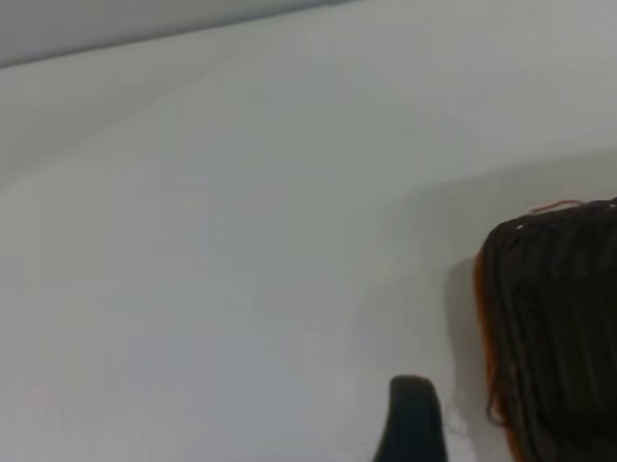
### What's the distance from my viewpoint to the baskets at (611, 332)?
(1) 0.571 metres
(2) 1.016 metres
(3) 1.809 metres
1

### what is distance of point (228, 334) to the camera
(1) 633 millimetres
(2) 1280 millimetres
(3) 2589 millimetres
1

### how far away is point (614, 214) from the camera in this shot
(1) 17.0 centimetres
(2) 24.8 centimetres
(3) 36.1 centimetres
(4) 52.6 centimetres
4

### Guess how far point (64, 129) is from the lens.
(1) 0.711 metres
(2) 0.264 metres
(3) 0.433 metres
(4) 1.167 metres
1

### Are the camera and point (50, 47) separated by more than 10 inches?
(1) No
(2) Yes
2

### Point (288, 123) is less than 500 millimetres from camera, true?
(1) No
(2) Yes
1

